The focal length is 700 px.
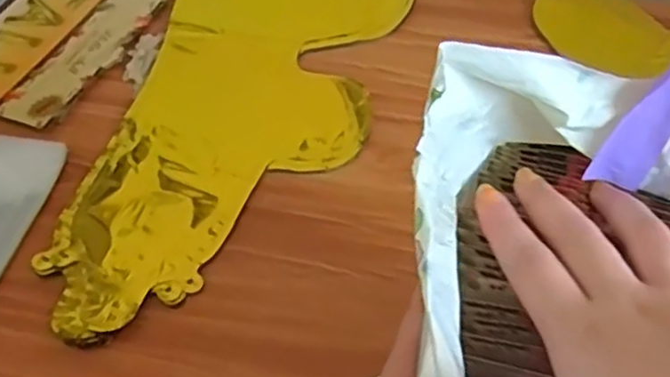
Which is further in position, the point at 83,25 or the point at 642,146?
the point at 83,25

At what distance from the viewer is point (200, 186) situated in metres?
0.534

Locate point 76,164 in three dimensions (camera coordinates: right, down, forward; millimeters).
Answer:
(-197, -18, 555)

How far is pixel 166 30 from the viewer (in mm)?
642

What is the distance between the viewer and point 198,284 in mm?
485

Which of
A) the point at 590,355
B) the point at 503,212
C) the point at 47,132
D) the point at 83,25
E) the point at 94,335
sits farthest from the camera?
the point at 83,25

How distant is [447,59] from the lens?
0.850 ft

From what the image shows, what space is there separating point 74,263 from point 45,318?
40 millimetres

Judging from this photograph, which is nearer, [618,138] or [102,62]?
[618,138]

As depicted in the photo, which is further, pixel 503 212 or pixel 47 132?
pixel 47 132

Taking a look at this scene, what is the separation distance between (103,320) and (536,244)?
0.300 metres

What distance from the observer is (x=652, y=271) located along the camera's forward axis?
0.863 feet

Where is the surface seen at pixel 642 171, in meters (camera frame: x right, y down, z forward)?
(0.140, -0.008, 0.309)

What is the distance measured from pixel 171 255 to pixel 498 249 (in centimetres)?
27.4

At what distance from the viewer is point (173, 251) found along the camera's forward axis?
496 millimetres

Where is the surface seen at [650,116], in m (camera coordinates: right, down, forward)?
(0.135, -0.031, 0.291)

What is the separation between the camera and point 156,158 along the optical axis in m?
0.553

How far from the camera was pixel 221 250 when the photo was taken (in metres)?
0.503

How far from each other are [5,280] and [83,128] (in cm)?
14.1

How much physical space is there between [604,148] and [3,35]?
547mm

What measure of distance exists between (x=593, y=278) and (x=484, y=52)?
0.313 ft

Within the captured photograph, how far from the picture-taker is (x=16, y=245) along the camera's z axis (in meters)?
0.505

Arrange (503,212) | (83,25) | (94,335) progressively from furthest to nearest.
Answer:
1. (83,25)
2. (94,335)
3. (503,212)
